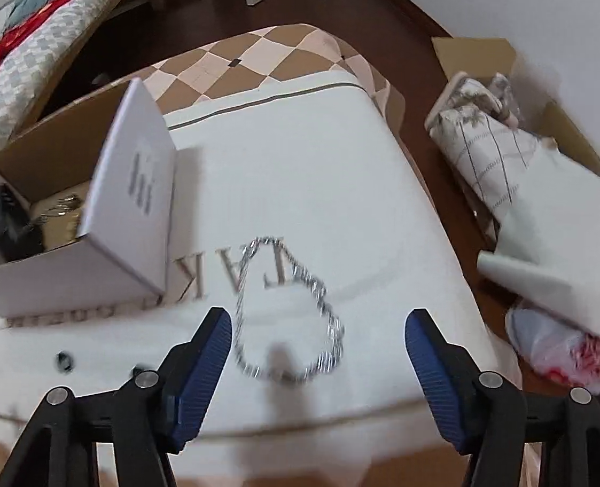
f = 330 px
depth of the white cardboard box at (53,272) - 13.4 cm
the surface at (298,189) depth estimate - 20.0 cm
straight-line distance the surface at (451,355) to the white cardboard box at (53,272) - 17.7 cm
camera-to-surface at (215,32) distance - 123.9 cm
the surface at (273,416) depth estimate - 14.2 cm
